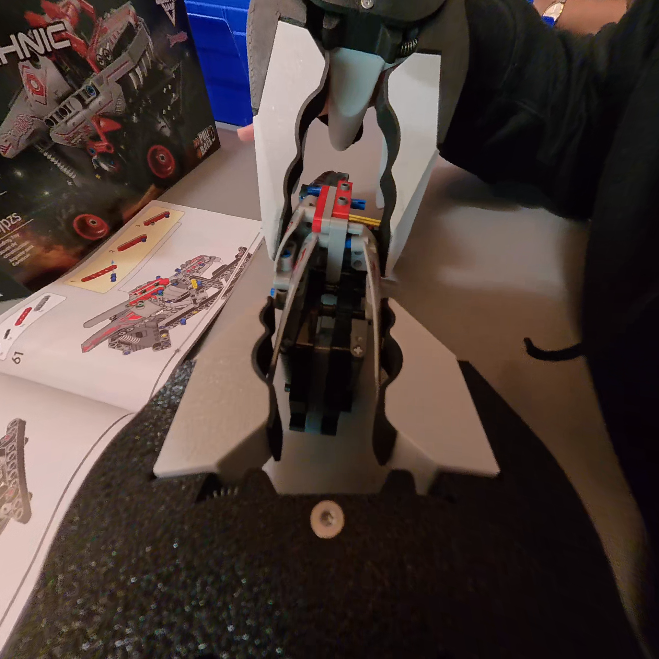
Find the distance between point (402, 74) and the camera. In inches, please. Point (402, 74) sits about 5.0 in away.
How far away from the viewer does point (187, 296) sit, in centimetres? It's about 21.3 cm away.
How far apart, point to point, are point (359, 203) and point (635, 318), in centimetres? I'd say 17.9 cm.
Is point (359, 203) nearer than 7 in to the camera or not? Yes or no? Yes
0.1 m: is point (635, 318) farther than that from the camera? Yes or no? Yes
